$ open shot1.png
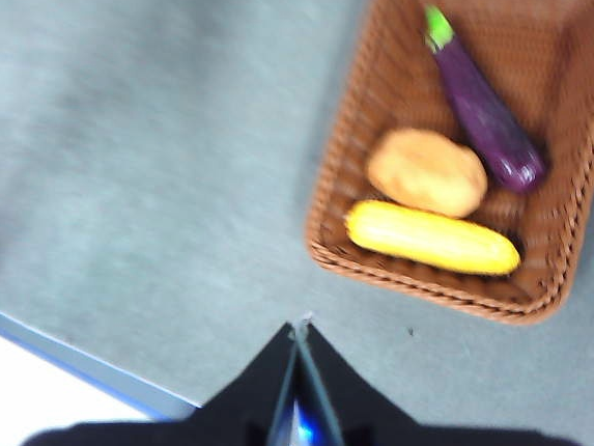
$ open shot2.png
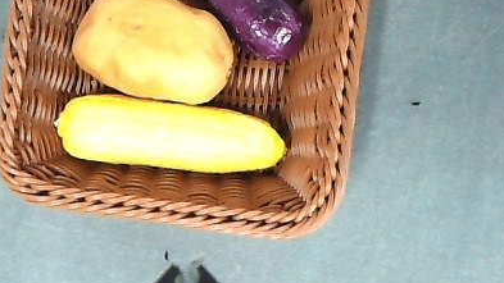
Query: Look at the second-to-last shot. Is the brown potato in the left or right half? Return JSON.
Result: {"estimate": "right"}
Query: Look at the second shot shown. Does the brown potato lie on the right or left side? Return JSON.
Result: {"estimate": "left"}
